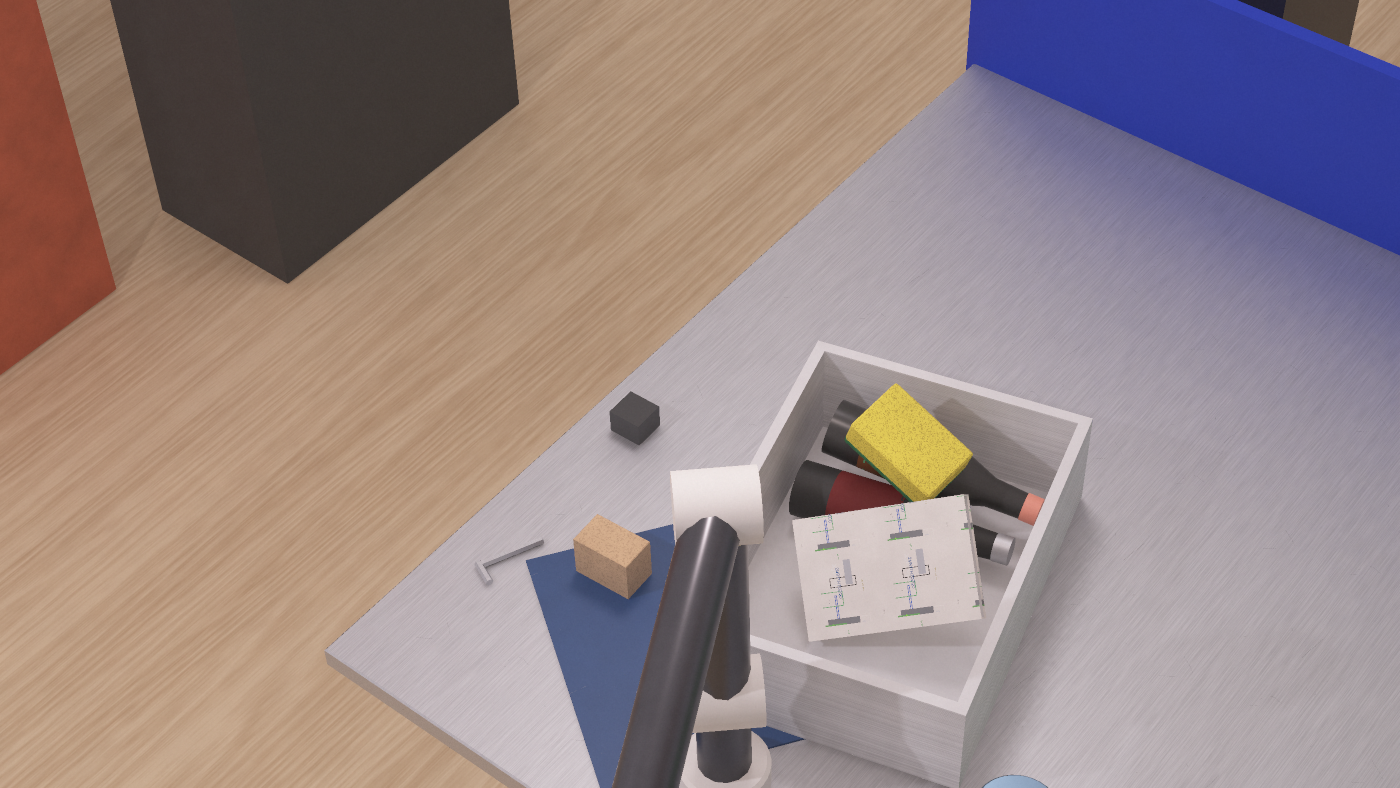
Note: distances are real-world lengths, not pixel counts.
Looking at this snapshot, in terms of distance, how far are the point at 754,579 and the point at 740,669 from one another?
325mm

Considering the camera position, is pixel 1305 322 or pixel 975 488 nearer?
pixel 975 488

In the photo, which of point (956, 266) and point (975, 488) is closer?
point (975, 488)

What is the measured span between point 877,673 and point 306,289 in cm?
155.4

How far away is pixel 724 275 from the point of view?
363.3 cm

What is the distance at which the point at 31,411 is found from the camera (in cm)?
346.9

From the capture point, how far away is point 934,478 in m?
2.381

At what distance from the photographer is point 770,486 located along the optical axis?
244.9 centimetres

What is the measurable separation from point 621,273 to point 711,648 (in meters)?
1.747

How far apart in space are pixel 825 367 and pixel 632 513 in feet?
0.839

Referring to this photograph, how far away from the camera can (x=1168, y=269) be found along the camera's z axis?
2.754 meters

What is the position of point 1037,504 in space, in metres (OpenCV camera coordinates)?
(0.344, 0.113, 2.431)

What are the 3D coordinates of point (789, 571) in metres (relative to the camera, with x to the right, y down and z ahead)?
(0.092, 0.182, 2.450)

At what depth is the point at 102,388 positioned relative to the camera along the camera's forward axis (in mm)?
3498

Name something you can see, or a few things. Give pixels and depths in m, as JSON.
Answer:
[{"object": "sponge", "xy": [908, 446], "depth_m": 2.392}, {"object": "book", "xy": [889, 568], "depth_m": 2.344}]

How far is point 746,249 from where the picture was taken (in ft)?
12.047

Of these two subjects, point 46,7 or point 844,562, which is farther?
point 46,7

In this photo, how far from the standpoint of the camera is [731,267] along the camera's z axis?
364.5 centimetres
